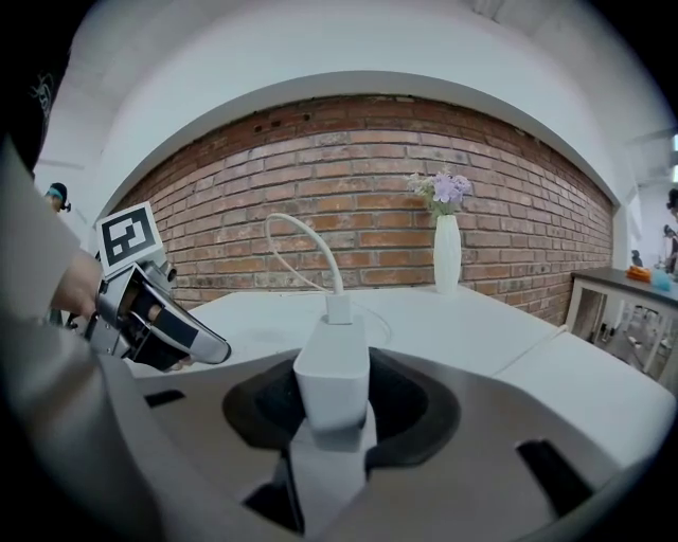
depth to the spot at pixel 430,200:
15 in.
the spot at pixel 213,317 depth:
13 in.
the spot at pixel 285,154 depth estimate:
19 in.
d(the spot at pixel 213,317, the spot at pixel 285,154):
22 in.
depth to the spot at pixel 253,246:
21 in.
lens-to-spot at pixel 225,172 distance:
20 in.
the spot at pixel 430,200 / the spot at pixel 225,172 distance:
29 in.
